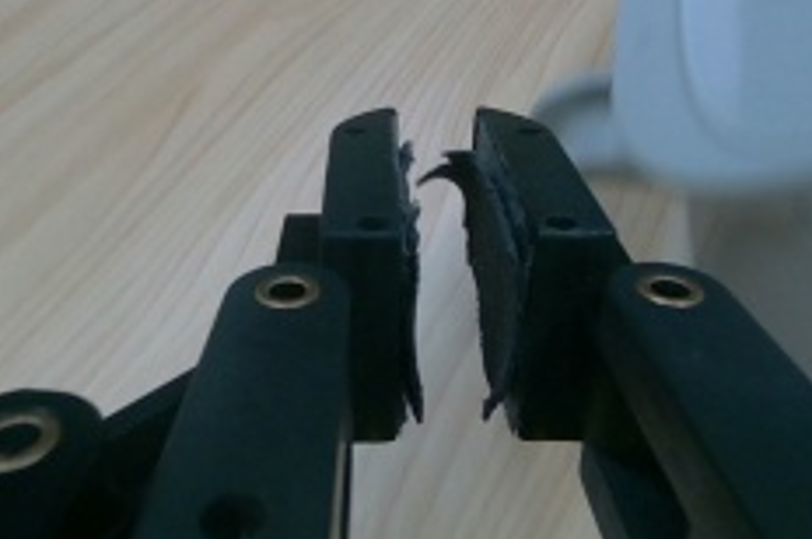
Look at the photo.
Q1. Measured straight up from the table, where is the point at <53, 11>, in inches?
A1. 0.0 in

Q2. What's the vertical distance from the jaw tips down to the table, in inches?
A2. 4.1 in

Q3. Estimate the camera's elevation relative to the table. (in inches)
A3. 7.6 in

